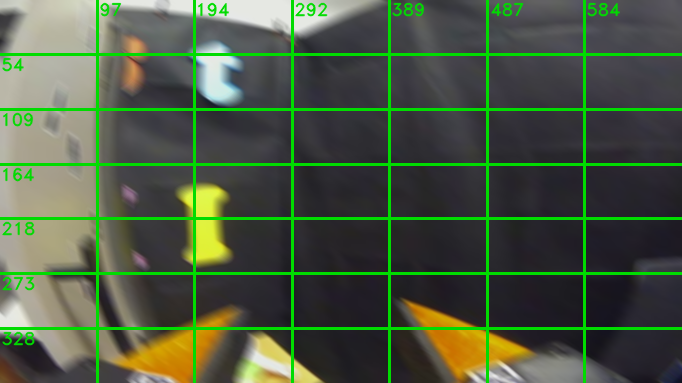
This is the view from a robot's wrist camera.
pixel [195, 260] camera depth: 106 cm
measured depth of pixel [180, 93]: 98 cm
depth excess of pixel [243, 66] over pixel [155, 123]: 20 cm
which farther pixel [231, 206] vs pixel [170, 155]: pixel [231, 206]
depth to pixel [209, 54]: 103 cm
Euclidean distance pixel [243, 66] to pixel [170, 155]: 53 cm
